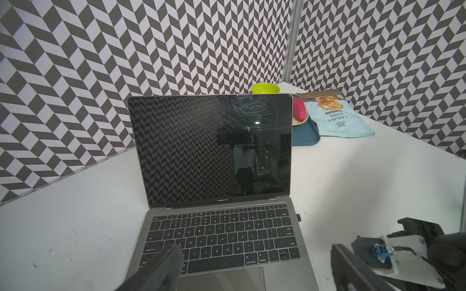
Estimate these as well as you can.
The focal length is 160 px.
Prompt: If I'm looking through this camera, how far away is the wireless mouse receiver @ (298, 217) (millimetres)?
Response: I'd estimate 338 millimetres.

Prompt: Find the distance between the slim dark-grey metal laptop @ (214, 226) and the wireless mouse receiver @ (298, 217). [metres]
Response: It comes to 0.17 metres.

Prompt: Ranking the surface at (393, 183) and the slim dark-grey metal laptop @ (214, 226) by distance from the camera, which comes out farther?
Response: The surface at (393, 183) is the farther one.

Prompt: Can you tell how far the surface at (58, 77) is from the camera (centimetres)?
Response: Maybe 34 centimetres.

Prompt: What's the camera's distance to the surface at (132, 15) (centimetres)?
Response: Around 37 centimetres.

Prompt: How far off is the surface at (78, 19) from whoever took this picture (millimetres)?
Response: 320 millimetres.

